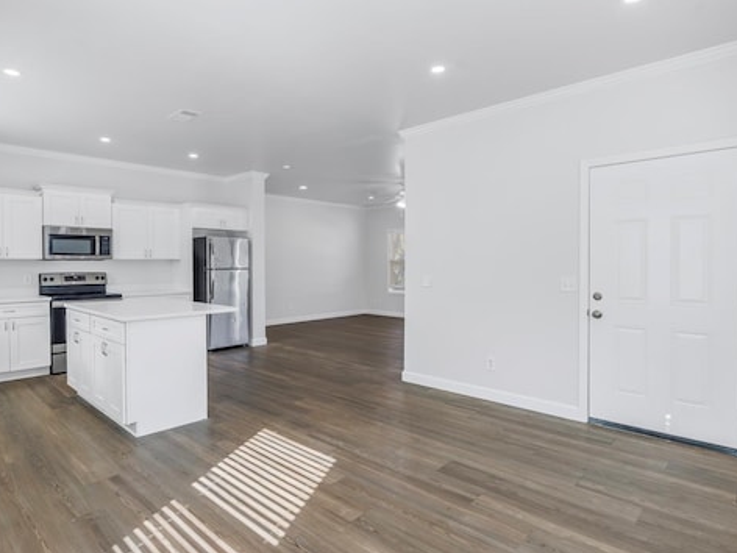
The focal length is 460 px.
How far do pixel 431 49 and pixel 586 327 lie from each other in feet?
8.06

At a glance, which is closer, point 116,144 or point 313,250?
point 116,144

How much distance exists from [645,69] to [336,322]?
752 centimetres

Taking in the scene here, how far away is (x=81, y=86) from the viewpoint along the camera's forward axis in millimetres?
3704

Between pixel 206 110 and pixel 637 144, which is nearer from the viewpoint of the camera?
pixel 637 144

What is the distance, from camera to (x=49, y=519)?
226 centimetres

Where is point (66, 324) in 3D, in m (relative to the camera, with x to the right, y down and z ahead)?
(-3.34, 0.53, 4.88)

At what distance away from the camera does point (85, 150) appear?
576cm

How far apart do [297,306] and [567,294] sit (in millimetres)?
6919

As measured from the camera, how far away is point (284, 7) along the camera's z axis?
2.66 metres

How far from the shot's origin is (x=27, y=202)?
5292mm

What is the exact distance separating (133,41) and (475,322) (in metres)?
3.57

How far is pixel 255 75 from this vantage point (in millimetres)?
3600

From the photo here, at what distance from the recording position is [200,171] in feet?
23.7

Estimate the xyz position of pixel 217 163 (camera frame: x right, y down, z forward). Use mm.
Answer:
(-2205, -1639, 6633)

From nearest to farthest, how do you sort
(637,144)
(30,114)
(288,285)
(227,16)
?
(227,16)
(637,144)
(30,114)
(288,285)

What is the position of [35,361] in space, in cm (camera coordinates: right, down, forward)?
(-386, 99, 508)

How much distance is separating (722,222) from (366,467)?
294 centimetres

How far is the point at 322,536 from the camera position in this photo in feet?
7.15

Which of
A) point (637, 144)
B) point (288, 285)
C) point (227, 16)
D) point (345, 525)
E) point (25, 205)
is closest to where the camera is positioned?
point (345, 525)

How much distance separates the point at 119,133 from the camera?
502 cm

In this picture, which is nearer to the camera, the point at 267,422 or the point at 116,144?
the point at 267,422

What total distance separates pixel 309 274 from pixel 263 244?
9.33 ft
